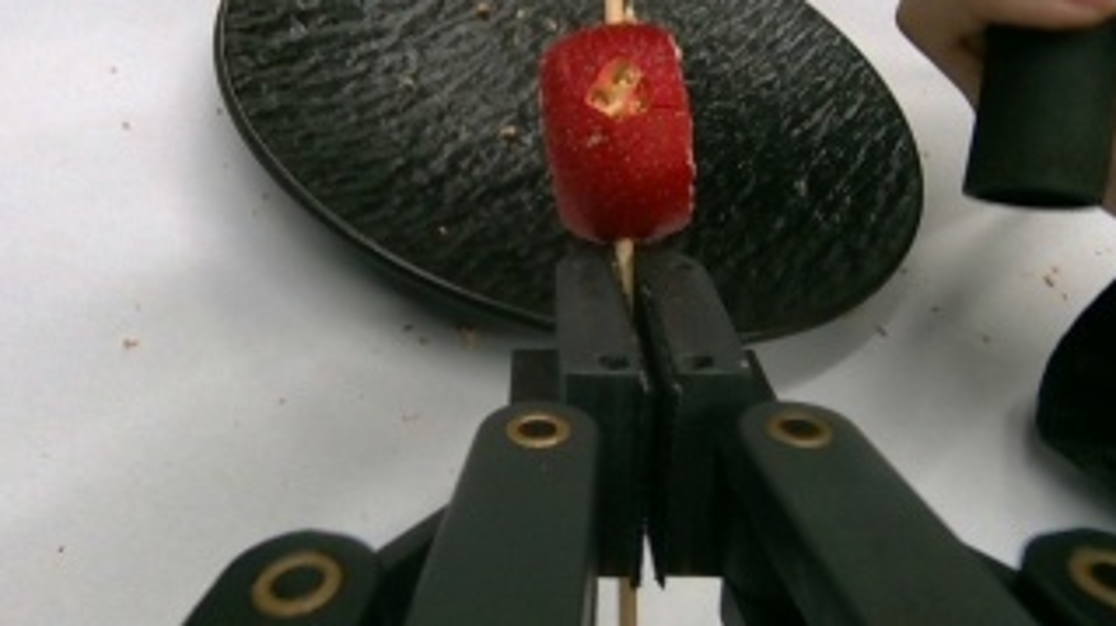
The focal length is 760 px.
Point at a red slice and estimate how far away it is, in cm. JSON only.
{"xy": [613, 99], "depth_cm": 8.9}
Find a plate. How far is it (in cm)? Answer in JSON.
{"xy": [400, 5], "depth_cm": 23.9}
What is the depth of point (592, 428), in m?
0.072
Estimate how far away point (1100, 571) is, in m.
0.058
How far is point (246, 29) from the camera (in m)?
0.199
